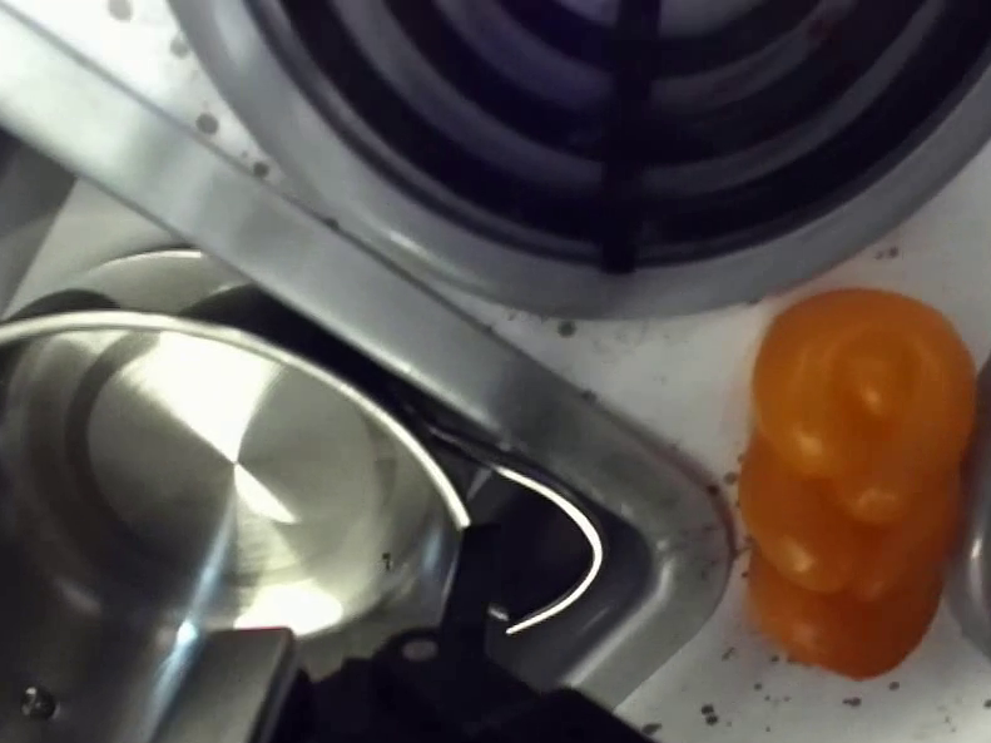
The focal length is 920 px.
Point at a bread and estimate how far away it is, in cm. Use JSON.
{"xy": [853, 483], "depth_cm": 14.7}
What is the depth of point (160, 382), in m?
0.219
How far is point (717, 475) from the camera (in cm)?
17.1
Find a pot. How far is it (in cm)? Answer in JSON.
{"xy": [138, 526], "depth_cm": 23.8}
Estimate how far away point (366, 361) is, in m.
0.167
